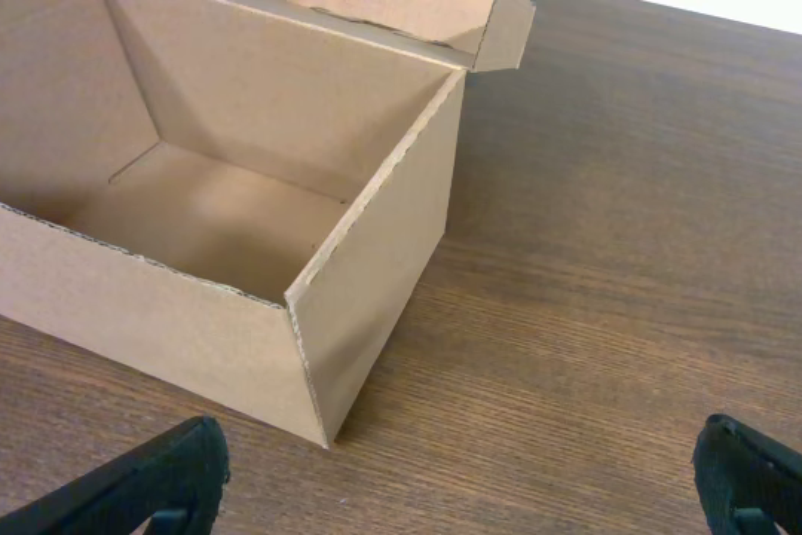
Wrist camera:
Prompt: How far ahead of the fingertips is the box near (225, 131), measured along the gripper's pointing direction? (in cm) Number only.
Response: 20.5

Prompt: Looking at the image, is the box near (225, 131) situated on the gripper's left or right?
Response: left

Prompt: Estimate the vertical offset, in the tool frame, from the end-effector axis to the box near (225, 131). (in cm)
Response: up 2.3

